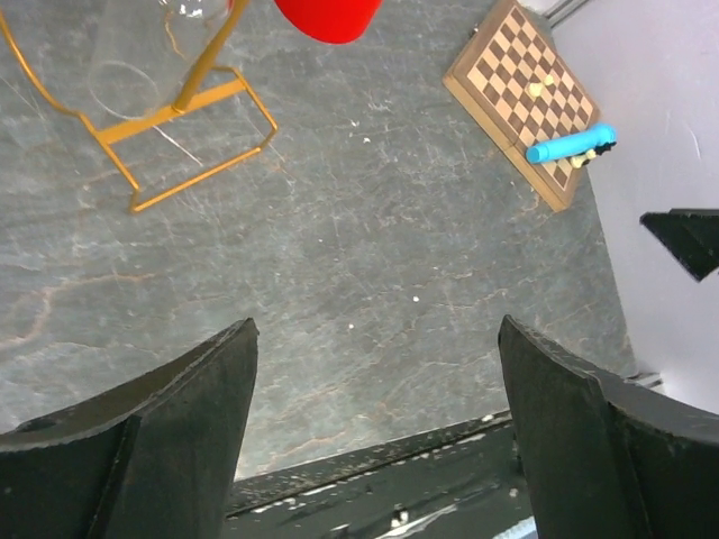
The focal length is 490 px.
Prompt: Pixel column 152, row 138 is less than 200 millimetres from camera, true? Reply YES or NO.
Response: NO

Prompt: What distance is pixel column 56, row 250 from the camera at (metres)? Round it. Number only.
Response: 0.39

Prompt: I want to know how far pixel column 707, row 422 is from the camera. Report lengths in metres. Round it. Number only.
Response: 0.07

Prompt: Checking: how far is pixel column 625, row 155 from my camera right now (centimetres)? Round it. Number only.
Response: 87

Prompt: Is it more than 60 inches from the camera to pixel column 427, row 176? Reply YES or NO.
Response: NO

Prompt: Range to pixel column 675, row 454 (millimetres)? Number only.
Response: 59

